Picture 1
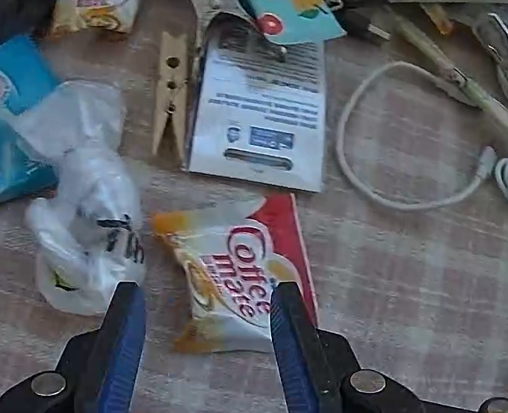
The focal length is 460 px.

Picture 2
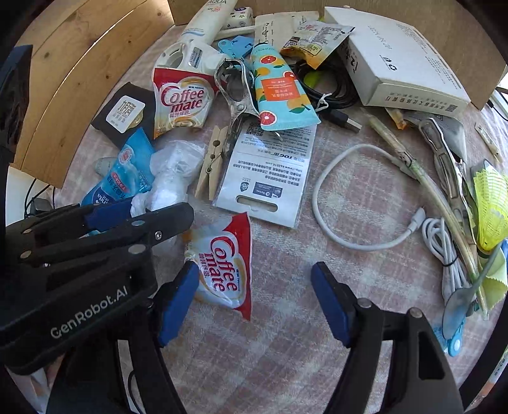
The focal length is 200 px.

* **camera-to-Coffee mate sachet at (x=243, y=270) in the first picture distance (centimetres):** 17.6
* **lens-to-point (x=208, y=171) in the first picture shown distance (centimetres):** 18.0
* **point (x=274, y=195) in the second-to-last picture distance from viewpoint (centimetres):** 18.9
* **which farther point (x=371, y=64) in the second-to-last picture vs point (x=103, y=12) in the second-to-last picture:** point (x=371, y=64) in the second-to-last picture
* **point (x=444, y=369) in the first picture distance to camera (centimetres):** 18.9
